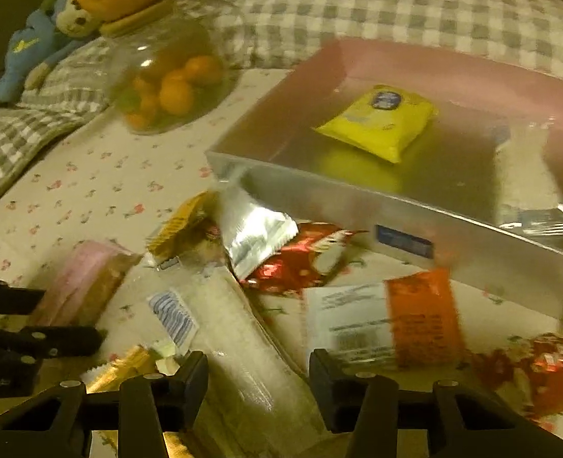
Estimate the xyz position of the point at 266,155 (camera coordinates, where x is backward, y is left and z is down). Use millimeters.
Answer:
(-278, 11, -54)

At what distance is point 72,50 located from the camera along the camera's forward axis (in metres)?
0.543

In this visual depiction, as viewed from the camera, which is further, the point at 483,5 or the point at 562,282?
the point at 483,5

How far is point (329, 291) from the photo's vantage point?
186mm

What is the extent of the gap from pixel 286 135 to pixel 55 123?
28.9cm

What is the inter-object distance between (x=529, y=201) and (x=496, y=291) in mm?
62

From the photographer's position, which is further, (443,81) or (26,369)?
(443,81)

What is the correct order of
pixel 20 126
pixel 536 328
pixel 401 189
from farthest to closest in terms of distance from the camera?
pixel 20 126 > pixel 401 189 > pixel 536 328

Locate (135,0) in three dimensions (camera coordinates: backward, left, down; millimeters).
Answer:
(-291, 131, -219)

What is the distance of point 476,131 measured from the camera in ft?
0.866

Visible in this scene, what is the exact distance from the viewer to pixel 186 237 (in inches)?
8.70

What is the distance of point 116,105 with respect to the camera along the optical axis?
36.5cm

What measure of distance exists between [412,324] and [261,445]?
0.087 meters

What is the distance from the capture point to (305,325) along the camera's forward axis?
17.7 cm

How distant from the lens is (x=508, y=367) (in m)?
0.125

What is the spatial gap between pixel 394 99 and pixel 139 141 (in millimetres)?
254

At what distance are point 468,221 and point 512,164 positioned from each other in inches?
3.59

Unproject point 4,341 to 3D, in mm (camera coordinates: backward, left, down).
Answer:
(-139, 131, 50)

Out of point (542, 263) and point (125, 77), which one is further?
point (125, 77)

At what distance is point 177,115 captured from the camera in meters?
0.363

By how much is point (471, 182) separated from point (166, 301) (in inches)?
7.90

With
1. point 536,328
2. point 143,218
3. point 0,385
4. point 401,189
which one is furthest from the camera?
point 143,218

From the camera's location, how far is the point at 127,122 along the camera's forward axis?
372 mm
